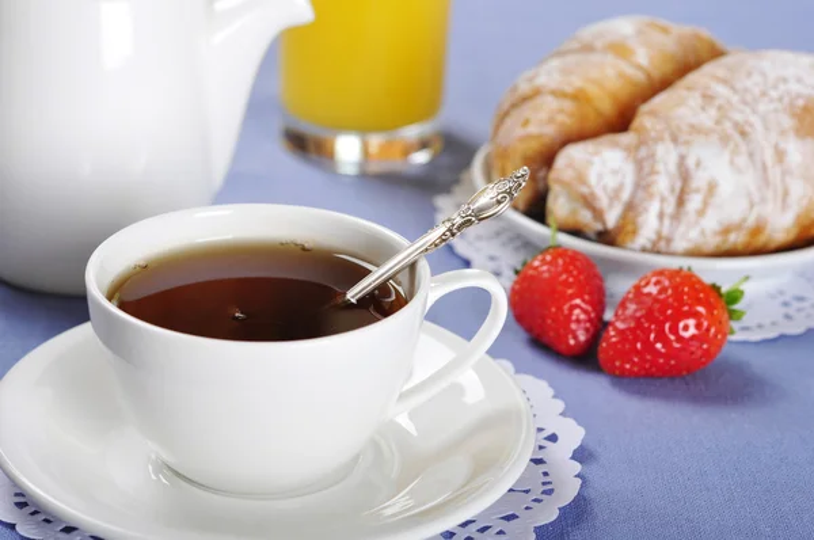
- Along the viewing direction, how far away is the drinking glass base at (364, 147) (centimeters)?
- 69.2 cm from the camera.
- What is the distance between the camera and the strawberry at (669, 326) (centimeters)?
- Somewhere near 50.8 cm.
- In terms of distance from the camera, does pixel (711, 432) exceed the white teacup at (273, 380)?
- yes
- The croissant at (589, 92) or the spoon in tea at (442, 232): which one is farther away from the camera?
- It's the croissant.
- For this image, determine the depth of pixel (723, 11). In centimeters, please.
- The depth is 94.2 cm.
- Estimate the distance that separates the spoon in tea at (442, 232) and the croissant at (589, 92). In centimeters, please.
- Somewhere around 19.9 cm.
